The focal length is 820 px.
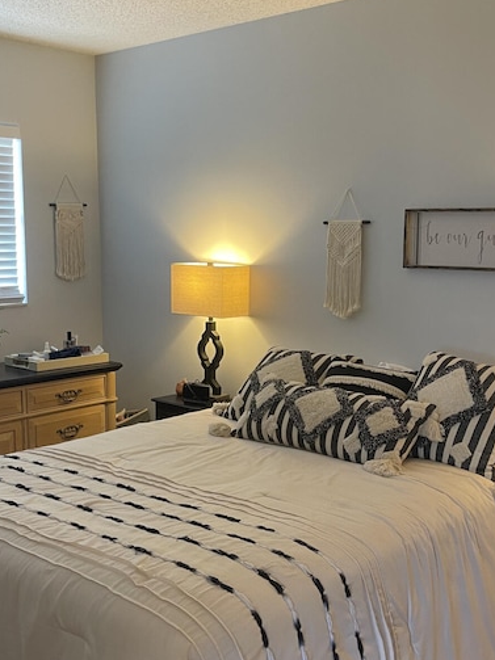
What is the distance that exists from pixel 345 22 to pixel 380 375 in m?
1.63

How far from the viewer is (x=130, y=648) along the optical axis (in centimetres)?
179

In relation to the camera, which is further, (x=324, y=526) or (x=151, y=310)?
(x=151, y=310)

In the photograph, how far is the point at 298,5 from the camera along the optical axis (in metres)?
3.88

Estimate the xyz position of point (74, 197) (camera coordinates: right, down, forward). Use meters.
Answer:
(-1.04, -0.79, 4.94)

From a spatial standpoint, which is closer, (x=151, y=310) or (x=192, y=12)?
(x=192, y=12)

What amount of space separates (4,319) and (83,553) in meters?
2.77

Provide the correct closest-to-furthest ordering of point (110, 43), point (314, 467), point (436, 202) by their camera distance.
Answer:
point (314, 467) → point (436, 202) → point (110, 43)

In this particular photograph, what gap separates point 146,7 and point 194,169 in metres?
0.93

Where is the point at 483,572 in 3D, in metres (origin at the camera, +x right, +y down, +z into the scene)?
(0.75, 0.78, 2.60)

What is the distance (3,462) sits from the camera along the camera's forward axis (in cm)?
288

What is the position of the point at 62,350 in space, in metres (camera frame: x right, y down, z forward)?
(-0.99, 0.11, 4.40)

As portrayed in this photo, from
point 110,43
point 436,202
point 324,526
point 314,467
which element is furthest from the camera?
point 110,43

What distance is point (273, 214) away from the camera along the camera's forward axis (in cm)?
418

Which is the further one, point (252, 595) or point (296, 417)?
point (296, 417)

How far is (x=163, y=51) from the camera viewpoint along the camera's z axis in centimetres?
459

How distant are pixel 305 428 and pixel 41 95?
8.95 ft

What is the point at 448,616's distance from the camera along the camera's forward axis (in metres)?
2.40

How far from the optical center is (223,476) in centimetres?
280

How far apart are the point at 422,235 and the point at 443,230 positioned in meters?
0.10

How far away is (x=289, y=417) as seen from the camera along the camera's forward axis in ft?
10.4

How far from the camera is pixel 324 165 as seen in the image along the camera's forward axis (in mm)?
3937

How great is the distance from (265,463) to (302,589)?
0.99 meters
